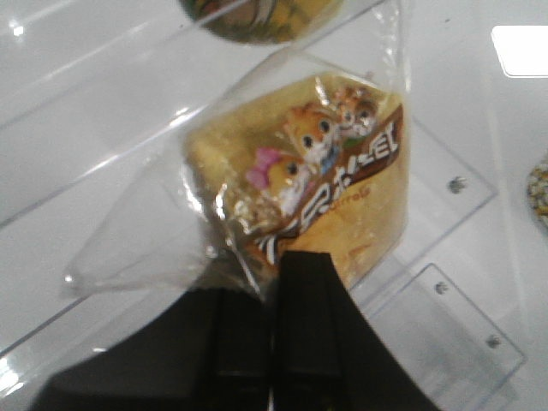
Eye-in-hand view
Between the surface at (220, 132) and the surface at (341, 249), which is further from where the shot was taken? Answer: surface at (341, 249)
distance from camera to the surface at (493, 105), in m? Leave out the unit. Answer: 0.395
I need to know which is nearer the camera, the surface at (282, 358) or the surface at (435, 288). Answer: surface at (282, 358)
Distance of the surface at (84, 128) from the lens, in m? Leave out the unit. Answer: 0.386
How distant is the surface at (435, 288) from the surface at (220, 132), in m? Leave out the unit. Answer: 0.251
